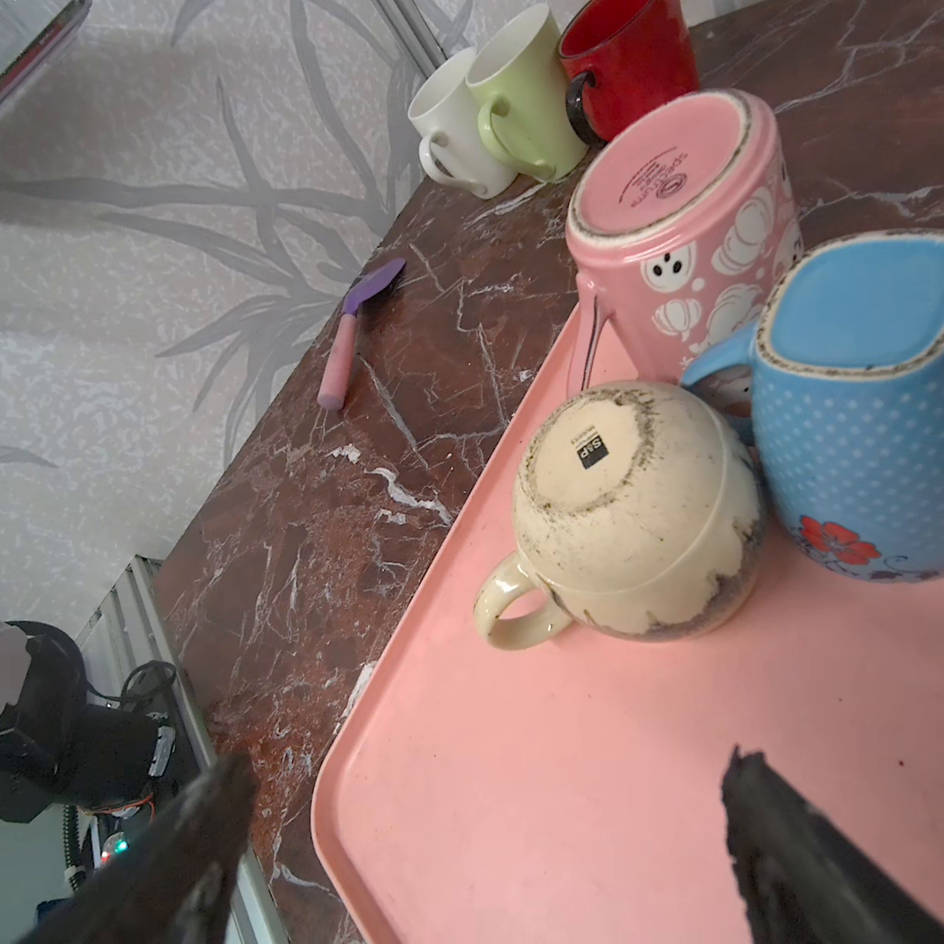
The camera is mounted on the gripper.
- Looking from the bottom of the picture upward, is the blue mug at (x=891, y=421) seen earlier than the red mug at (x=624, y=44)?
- yes
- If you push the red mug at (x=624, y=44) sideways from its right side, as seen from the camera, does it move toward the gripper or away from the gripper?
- toward the gripper
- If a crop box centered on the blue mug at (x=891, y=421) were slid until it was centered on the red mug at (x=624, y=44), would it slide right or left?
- left
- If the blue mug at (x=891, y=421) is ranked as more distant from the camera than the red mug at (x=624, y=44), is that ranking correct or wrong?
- wrong
